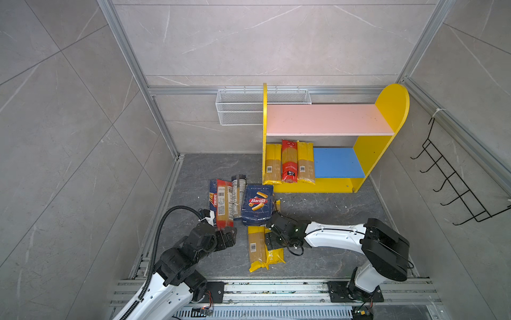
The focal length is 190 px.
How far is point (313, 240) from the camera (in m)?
0.58
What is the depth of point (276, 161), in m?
0.95
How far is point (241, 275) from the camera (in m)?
0.80
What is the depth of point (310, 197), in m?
1.04
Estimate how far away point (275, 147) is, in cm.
102.5
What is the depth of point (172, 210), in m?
0.57
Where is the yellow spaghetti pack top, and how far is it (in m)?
(273, 153), 0.997 m
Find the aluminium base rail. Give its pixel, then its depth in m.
(213, 298), 0.733 m
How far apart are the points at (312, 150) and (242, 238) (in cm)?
57.8
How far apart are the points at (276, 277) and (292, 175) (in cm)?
43.4
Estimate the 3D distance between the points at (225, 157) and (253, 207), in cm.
45.0
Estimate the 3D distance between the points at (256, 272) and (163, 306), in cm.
35.7
